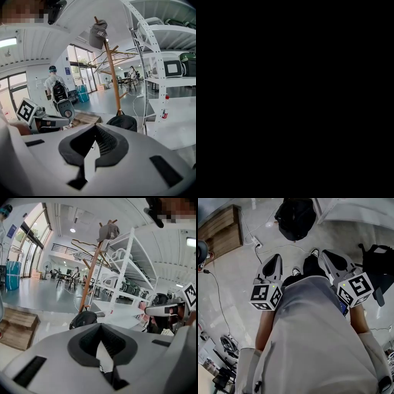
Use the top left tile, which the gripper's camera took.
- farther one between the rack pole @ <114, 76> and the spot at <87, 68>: The spot at <87, 68>.
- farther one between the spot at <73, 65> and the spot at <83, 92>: The spot at <73, 65>.
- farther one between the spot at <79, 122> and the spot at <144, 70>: The spot at <79, 122>.
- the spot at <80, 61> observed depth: 13 ft.
